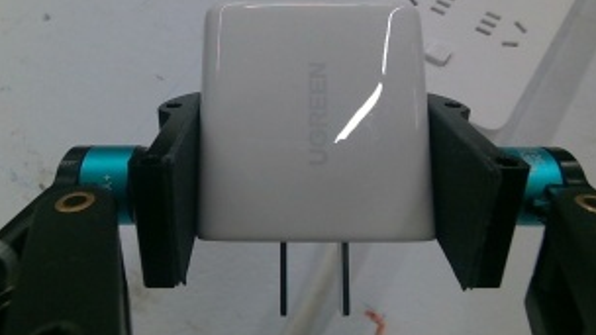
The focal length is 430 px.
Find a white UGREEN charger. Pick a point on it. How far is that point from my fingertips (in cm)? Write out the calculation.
Where the fingertips would meet: pixel (307, 149), depth ≈ 11.4 cm
White UGREEN charger: pixel (314, 128), depth ≈ 9.5 cm
Ahead = object depth - fingertip depth = 9.5 - 11.4 = -1.9 cm
Right of the fingertips ≈ 0.0 cm
Down from the fingertips ≈ -0.6 cm
Total distance = √(ahead² + right² + down²) = √((-1.9)² + 0.0² + (-0.6)²) = 2.0 cm
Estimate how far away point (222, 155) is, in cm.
9.5
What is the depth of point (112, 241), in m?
0.062
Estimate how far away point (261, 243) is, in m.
0.200
